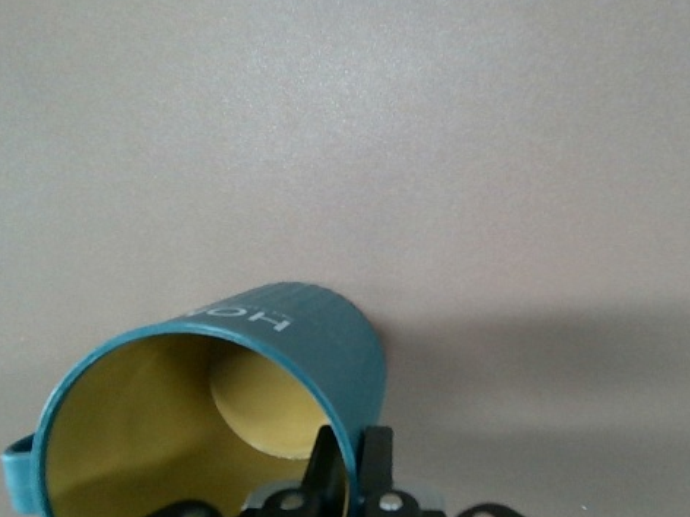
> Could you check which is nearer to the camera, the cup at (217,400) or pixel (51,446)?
pixel (51,446)
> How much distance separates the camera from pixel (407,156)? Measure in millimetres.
220 mm
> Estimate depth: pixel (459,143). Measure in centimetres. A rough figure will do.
22 cm
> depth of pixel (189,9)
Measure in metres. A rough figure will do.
0.23 m
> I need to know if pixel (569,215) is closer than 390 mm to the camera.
yes
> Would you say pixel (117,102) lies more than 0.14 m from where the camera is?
yes
